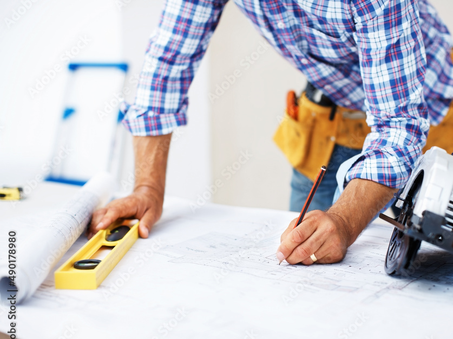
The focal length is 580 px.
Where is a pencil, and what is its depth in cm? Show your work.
Position in the image: (309, 197)
Edge pixels: (278, 264), (323, 166)
Apparent size = sqrt((323 - 278)^2 + (264 - 166)^2) = 108 px
True size: about 14.8 cm
Distance from the camera = focal length * true size / apparent size = 580 * 14.8 / 108 = 79.5 cm
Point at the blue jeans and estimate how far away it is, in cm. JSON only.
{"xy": [330, 182], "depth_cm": 121.8}
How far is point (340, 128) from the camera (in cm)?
116.2
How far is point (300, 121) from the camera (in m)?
1.212
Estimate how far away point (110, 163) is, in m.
1.548
